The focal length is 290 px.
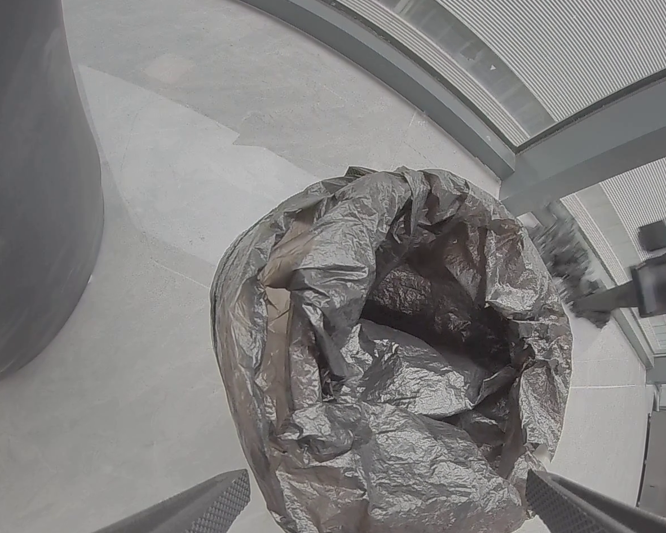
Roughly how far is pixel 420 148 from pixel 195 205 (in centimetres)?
40.8

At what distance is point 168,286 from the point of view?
1.038 ft

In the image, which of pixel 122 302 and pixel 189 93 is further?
pixel 189 93

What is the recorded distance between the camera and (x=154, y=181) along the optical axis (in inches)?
13.45

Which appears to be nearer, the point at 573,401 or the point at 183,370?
the point at 183,370

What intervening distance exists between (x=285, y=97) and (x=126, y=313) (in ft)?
1.239

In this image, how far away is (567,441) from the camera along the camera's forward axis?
532 millimetres

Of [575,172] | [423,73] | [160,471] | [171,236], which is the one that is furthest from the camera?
[423,73]

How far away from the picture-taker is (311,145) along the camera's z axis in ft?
1.453

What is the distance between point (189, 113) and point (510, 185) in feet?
2.079

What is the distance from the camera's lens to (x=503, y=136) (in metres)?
0.630

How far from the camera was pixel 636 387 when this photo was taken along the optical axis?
2.824 ft

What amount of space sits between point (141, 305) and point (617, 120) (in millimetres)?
788

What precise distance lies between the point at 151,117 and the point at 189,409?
14.65 inches

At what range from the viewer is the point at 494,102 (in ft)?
1.949

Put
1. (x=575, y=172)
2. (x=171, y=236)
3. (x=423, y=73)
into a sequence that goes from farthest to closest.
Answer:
(x=423, y=73), (x=575, y=172), (x=171, y=236)

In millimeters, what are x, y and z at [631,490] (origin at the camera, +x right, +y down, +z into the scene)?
(1472, 1048, 679)

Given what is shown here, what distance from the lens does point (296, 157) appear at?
427mm

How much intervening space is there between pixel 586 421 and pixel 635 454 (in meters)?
0.839

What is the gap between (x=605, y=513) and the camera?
3.4 cm

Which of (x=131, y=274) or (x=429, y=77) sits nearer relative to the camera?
(x=131, y=274)

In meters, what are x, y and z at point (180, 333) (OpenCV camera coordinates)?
(-0.171, 0.067, 0.306)

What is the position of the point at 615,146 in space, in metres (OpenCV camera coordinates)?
(0.462, -0.239, 0.354)
